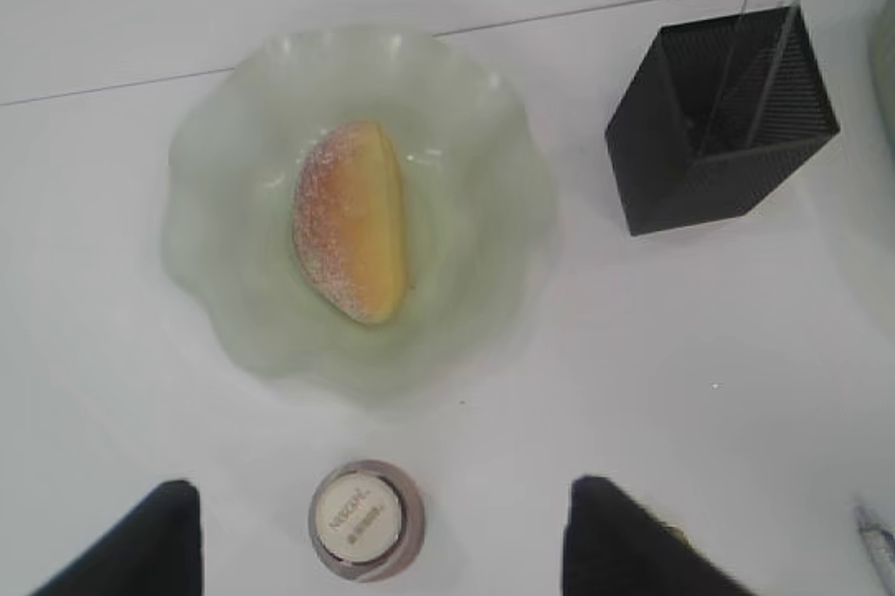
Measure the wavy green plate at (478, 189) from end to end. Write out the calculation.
Real size ≈ 21.2 cm
Endpoints: (171, 163), (537, 250)
Size in pixels = √((537 - 171)² + (250 - 163)²) = 376 px
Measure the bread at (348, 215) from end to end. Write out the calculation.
Real size ≈ 11.1 cm
Endpoints: (343, 125), (354, 320)
Size in pixels = √((354 - 343)² + (320 - 125)²) = 195 px
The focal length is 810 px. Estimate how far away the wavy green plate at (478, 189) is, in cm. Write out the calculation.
Distance from the camera = focal length × real size / size in pixels = 810 × 21.2 / 376 = 45.7 cm
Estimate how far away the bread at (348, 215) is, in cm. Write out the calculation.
Distance from the camera = focal length × real size / size in pixels = 810 × 11.1 / 195 = 46.1 cm
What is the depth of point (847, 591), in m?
0.442
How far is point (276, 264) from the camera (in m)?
0.493
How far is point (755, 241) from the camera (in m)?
0.493
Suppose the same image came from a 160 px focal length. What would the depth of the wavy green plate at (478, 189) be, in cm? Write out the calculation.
Distance from the camera = focal length × real size / size in pixels = 160 × 21.2 / 376 = 9.0 cm
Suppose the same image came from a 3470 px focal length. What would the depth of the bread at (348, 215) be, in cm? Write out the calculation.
Distance from the camera = focal length × real size / size in pixels = 3470 × 11.1 / 195 = 197.5 cm
